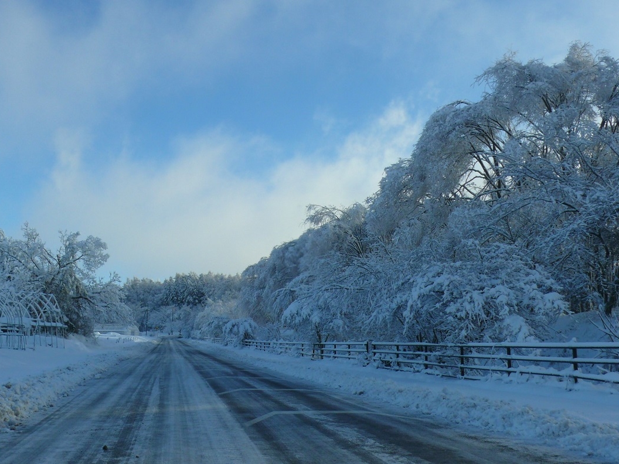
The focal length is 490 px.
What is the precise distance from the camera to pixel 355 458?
6220 millimetres

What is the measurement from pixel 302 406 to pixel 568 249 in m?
12.1

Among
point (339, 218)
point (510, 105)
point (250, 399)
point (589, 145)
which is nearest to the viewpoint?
point (250, 399)

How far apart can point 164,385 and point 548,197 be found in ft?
48.8

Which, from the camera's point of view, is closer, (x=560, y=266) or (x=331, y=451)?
(x=331, y=451)

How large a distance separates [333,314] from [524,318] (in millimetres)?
12257

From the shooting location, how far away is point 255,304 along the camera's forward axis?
49293mm

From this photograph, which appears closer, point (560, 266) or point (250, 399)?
point (250, 399)

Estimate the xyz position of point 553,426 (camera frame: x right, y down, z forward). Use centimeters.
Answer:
(375, 300, 760)

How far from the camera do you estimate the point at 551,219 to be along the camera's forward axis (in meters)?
18.4

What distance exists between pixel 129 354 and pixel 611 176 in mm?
38224

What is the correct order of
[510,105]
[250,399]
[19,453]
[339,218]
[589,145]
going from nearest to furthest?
1. [19,453]
2. [250,399]
3. [589,145]
4. [510,105]
5. [339,218]

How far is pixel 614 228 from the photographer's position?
1782 centimetres

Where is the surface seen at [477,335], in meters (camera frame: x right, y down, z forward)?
(5.71, 3.54, 16.76)

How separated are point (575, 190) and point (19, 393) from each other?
58.7 ft

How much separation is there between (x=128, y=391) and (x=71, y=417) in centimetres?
479

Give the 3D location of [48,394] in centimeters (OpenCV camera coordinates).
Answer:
(-645, 403, 1211)

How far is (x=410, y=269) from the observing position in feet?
63.6

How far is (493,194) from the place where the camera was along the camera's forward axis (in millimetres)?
26393

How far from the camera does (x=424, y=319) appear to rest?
18.2m

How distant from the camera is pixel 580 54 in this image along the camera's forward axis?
26108 mm

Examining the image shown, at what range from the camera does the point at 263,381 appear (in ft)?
56.5
